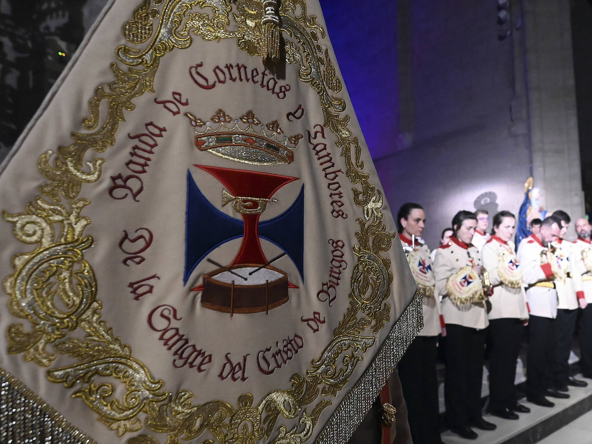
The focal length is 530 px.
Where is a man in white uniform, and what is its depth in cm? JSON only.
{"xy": [540, 310], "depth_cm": 461.1}
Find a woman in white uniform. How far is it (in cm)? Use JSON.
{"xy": [426, 339], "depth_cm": 357.8}
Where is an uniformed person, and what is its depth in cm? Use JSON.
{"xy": [462, 325], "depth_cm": 380.7}
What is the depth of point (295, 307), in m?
1.60
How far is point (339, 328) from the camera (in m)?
1.67
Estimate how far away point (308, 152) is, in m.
1.69
